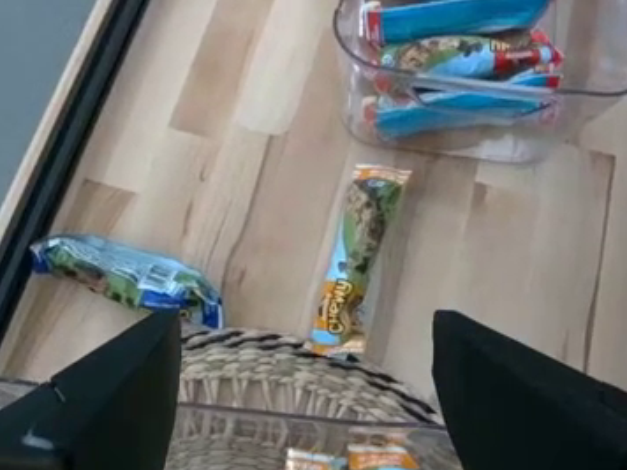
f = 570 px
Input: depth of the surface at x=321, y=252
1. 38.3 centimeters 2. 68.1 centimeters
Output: 1.
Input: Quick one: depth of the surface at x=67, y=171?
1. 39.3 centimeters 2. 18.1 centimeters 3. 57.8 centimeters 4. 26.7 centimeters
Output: 1.
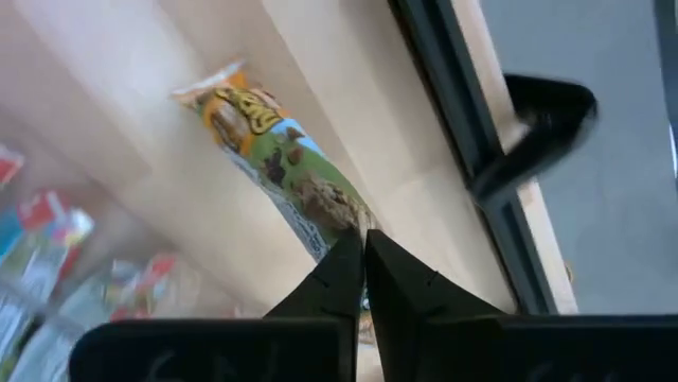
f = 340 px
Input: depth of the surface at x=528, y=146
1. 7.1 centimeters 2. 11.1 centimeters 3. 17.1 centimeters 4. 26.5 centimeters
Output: 3.
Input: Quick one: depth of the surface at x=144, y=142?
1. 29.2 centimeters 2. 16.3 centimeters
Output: 2.
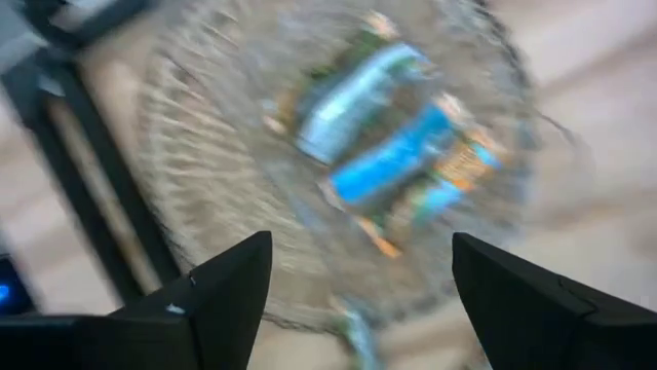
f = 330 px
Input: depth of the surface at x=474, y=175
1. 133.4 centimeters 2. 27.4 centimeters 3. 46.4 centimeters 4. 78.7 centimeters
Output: 2.
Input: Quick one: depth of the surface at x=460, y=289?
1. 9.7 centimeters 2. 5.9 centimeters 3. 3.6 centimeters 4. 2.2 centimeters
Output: 1.
